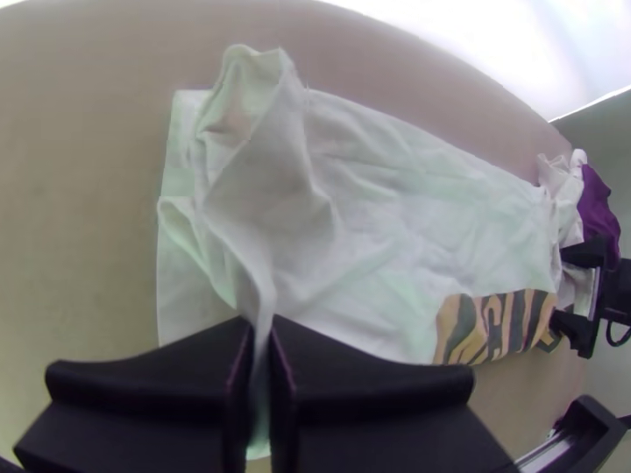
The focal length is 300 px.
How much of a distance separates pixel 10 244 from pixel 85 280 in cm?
5.5

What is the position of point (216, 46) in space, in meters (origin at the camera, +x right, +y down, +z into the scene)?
(-0.064, -0.136, 0.175)

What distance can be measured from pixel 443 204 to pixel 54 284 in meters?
0.28

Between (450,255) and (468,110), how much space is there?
186 millimetres

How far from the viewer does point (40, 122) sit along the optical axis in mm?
117

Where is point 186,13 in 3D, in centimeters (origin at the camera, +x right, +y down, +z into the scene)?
(-8.8, -17.3, 16.9)

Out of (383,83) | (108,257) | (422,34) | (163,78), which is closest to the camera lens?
(108,257)

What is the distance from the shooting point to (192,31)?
169mm

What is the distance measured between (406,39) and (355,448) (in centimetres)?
35.7

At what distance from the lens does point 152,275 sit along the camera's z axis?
142 millimetres

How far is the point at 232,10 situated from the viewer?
186 millimetres

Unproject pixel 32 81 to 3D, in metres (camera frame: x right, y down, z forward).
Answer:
(-0.180, -0.109, 0.114)

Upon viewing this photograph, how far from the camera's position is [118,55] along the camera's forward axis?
144 millimetres

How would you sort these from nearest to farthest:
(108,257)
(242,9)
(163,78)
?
1. (108,257)
2. (163,78)
3. (242,9)

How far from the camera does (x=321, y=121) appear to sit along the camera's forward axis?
20.1 centimetres

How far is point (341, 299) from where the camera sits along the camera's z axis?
0.606 ft

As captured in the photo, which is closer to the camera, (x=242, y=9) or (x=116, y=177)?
(x=116, y=177)

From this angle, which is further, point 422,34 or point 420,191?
point 422,34

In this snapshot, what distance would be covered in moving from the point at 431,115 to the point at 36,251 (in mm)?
330

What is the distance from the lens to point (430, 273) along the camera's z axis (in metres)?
0.22

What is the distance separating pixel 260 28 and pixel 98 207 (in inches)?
7.04

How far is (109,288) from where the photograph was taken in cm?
13.0
